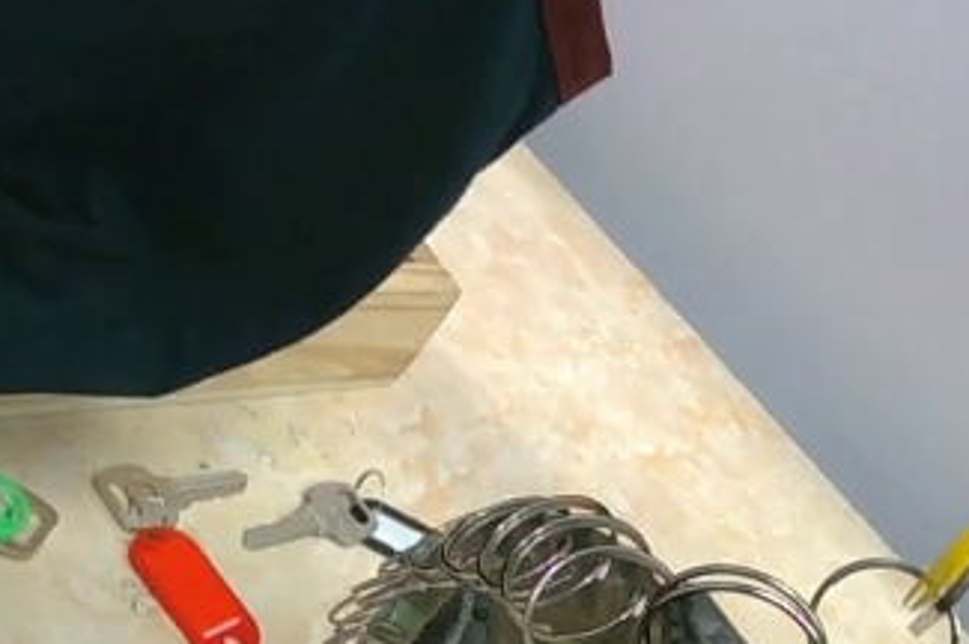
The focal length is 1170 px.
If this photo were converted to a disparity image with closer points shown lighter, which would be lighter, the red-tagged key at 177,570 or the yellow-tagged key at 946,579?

the yellow-tagged key

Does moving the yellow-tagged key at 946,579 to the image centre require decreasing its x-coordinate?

yes

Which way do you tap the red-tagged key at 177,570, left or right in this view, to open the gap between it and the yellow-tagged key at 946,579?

left

